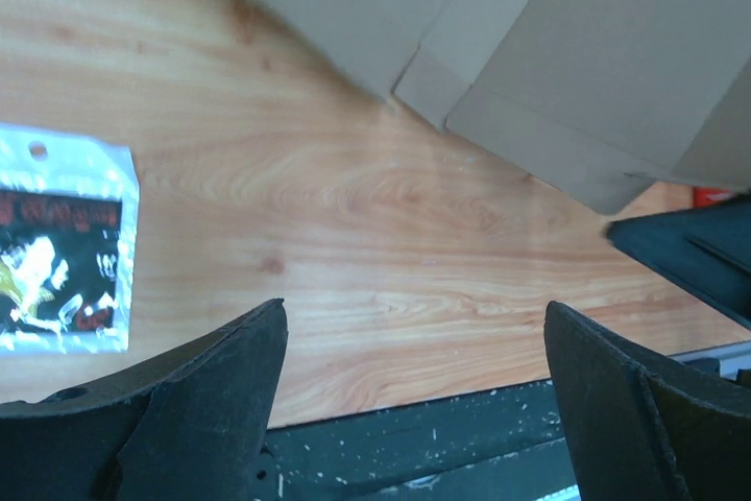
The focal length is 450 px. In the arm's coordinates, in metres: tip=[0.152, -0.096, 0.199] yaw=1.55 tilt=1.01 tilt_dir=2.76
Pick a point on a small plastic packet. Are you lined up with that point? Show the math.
Small plastic packet: at (52, 180)
Spot straight below the gripper: (274, 282)
Gap right in the picture: about -0.126 m
Gap up in the picture: about 0.058 m
Picture right, in the arm's axes = (cos(yaw), sin(yaw)) = (cos(1.55), sin(1.55)) = (0.021, 1.000)
Picture up, in the arm's axes = (-sin(yaw), cos(yaw)) = (-1.000, 0.021)
Move = gap right * picture right + gap up * picture up = -0.126 * (0.021, 1.000) + 0.058 * (-1.000, 0.021) = (-0.061, -0.125) m
Target = tip + move = (0.152, -0.096) + (-0.061, -0.125) = (0.091, -0.221) m
Distance to move = sqrt((-0.061)^2 + (-0.125)^2) = 0.139 m
Lined up (within 0.02 m)? 0.139 >= 0.02, so no
